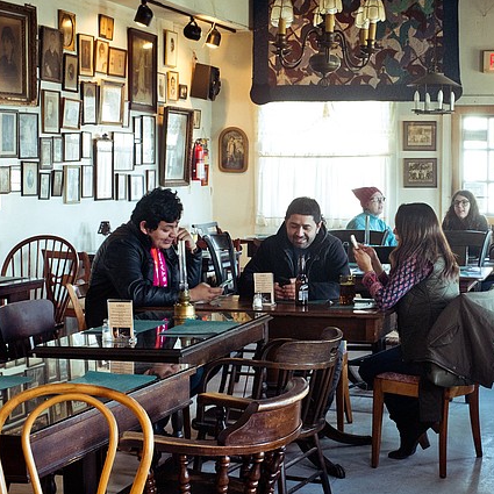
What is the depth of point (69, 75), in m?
8.883
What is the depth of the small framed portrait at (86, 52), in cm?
914.8
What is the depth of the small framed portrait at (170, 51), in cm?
1071.9
